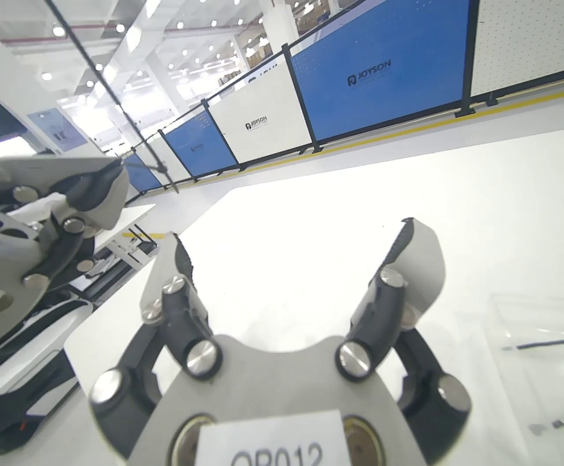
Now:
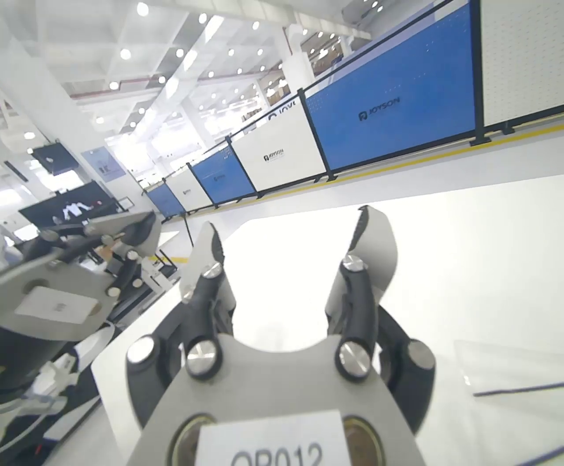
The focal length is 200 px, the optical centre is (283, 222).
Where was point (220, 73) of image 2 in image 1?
[191, 24]
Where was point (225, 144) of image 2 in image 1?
[201, 108]
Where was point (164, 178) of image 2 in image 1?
[133, 147]
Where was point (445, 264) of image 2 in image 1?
[459, 220]
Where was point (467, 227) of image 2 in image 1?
[479, 182]
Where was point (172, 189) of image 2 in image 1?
[144, 160]
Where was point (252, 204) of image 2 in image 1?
[234, 177]
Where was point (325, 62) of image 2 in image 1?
[311, 19]
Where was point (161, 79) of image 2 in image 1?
[119, 28]
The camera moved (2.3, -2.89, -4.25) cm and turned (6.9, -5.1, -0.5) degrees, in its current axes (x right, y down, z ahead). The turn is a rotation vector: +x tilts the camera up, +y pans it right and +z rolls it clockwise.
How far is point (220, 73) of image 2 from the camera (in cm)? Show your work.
Same point in image 1: (191, 24)
Lens distortion: small
Corrected for the turn = (191, 24) rotated by (-6.9, 5.1, 0.5) degrees = (221, 72)
Parallax in x = 221 − 220 = 1 px, too small to triangulate
Estimated depth ≈ 579.8 cm
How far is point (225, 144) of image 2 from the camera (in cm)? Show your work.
Same point in image 1: (201, 108)
Lens distortion: small
Corrected for the turn = (201, 108) rotated by (-6.9, 5.1, 0.5) degrees = (226, 140)
Parallax in y = 140 − 144 = -4 px, too small to triangulate
Estimated depth ≈ 316.6 cm
